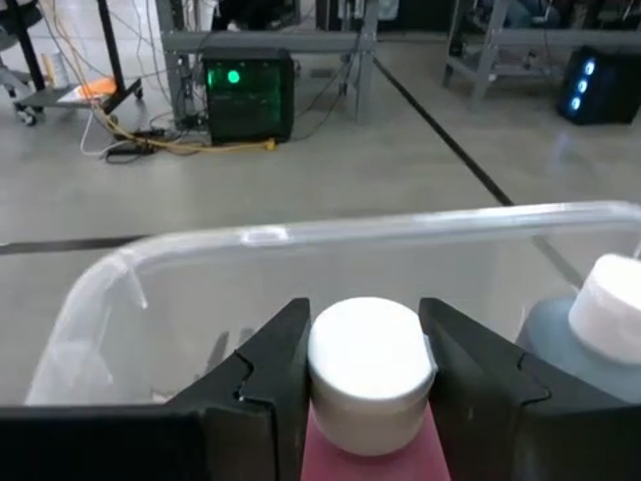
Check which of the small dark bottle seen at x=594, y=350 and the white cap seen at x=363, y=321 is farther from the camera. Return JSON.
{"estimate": "small dark bottle"}

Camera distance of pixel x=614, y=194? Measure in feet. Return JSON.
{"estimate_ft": 7.8}

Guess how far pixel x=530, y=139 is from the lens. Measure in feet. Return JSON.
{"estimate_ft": 9.8}

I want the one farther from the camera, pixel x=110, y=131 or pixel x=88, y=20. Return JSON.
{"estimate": "pixel x=88, y=20"}

